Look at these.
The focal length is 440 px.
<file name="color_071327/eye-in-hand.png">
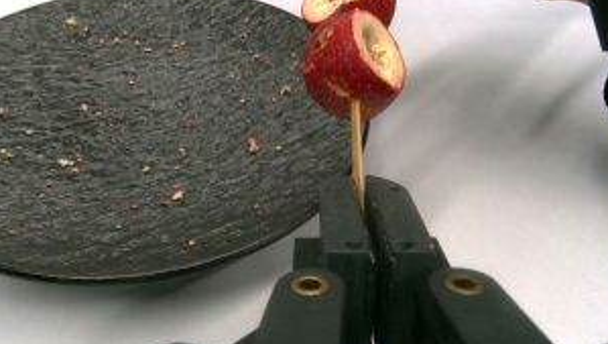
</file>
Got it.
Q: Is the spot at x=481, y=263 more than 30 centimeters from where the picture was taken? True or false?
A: false
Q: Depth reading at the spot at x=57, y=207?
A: 17.3 centimeters
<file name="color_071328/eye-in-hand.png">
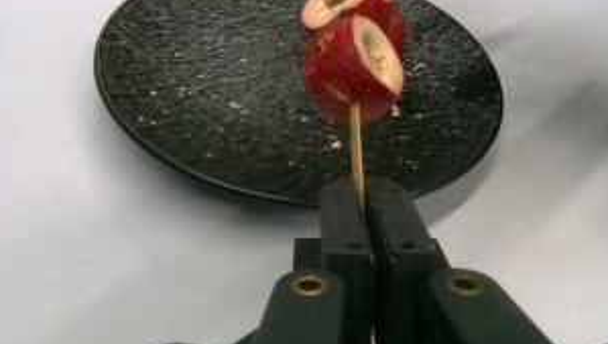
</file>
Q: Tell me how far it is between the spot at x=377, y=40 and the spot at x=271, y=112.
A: 11.6 centimeters
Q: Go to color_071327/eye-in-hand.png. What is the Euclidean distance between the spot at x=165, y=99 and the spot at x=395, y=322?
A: 18.7 centimeters
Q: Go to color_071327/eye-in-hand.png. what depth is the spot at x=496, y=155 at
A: 23.6 centimeters
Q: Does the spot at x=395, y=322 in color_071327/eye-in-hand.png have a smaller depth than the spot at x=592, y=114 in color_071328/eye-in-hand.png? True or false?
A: true
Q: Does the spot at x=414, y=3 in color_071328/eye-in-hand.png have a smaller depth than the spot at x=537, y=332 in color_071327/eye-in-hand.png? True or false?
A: false
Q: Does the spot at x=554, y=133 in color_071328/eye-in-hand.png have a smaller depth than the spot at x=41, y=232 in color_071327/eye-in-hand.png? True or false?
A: false
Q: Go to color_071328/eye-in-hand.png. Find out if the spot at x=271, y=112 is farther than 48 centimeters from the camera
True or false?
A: false
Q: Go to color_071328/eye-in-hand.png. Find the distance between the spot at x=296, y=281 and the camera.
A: 7.2 centimeters
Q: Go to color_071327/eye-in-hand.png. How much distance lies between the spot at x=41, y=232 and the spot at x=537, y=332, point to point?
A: 16.2 centimeters
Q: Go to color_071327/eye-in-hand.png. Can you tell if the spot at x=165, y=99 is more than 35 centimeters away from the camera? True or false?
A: false
